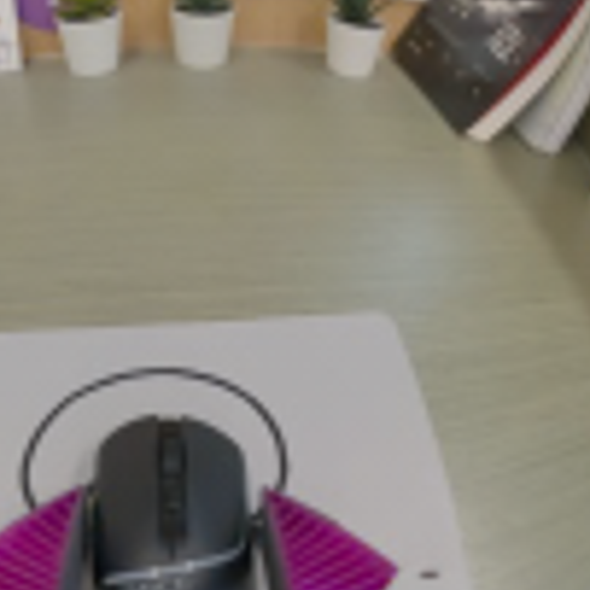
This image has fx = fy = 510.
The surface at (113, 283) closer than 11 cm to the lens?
No.
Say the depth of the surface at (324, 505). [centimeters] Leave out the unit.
20.3
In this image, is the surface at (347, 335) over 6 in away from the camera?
Yes.
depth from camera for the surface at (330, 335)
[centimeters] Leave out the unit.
26.0
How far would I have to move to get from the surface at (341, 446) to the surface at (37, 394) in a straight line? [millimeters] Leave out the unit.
140
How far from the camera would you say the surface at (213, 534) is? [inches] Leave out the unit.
5.2
